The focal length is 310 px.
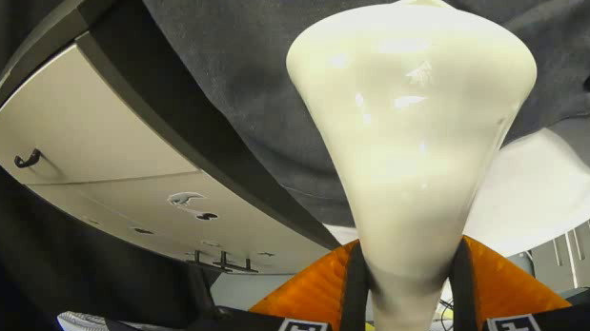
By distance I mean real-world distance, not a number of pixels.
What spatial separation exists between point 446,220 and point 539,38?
0.125 m

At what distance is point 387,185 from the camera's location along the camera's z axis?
117 mm

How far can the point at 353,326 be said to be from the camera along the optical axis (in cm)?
8.4

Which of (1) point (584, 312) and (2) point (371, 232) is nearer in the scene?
(1) point (584, 312)

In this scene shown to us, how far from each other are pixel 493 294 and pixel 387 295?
2.03 inches

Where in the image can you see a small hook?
[30,161]

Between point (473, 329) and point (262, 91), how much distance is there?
170 millimetres

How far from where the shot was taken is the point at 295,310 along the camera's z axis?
9.6cm

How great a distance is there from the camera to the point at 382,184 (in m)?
0.119

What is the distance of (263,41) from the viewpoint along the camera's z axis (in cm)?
15.3

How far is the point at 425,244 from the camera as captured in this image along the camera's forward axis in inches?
4.48

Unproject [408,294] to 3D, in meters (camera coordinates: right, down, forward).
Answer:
(0.043, 0.068, 0.119)

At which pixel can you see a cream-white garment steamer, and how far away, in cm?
(409,145), 11.2 cm

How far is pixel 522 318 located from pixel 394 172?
7.8cm

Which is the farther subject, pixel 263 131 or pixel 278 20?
pixel 263 131

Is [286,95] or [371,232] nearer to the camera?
[371,232]

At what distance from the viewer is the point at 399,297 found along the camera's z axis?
12.1 cm

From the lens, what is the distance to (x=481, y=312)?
0.244ft

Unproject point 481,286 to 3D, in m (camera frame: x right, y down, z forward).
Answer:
(0.060, 0.054, 0.088)
